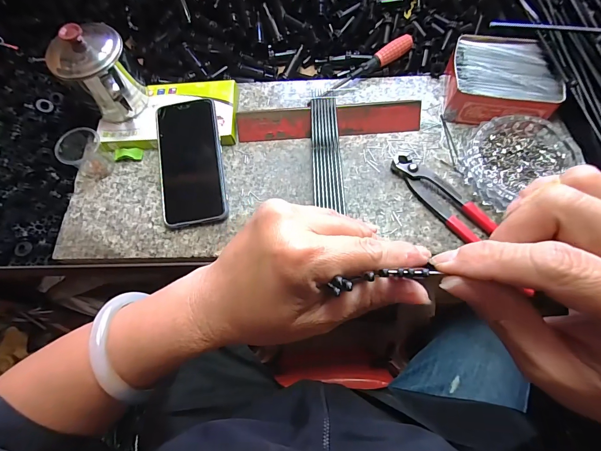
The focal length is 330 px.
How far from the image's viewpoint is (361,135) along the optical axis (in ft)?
1.40

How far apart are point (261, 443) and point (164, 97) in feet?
1.38

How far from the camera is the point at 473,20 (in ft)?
1.50

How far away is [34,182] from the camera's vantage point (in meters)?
0.42

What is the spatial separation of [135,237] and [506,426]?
19.80 inches

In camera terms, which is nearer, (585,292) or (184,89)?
(585,292)

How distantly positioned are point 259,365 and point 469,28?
546mm

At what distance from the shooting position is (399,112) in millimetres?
416

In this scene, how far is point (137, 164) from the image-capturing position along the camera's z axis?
0.43m

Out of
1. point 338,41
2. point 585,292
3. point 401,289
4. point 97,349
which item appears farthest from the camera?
point 338,41

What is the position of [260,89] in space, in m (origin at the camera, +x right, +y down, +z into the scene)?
(-0.057, -0.193, 0.468)

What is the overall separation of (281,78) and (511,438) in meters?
0.56

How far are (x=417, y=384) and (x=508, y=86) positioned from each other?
0.40 meters

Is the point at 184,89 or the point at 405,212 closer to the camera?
the point at 405,212

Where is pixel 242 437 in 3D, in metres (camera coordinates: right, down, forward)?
(-0.049, 0.176, 0.275)

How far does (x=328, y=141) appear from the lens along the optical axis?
40.0 cm

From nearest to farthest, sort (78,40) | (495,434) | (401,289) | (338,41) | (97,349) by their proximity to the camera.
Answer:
(401,289)
(97,349)
(78,40)
(495,434)
(338,41)

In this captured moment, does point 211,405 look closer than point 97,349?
No

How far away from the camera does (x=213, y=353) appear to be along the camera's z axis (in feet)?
1.48

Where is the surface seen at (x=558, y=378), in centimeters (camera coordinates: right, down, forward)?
(10.1, 6.0, 13.0)

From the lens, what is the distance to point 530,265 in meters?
0.12

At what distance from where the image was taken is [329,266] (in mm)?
147

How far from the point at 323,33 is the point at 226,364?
49.4cm
